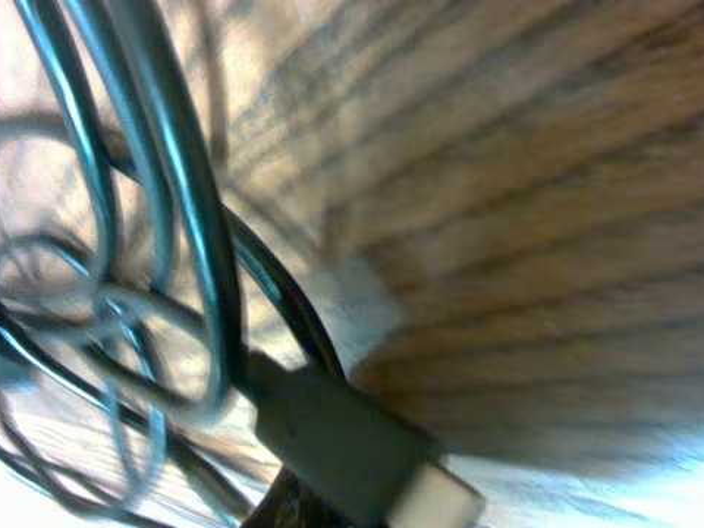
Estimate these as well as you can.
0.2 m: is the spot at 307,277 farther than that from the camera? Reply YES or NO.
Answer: NO
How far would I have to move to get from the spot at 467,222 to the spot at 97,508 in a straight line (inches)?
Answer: approx 9.3 in
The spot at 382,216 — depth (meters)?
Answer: Somewhere near 0.069 m.
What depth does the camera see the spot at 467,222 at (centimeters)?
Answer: About 6.3 cm.
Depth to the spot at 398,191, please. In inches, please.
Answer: The spot at 398,191 sits about 2.6 in away.
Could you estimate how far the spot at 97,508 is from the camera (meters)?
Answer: Approximately 0.221 m.
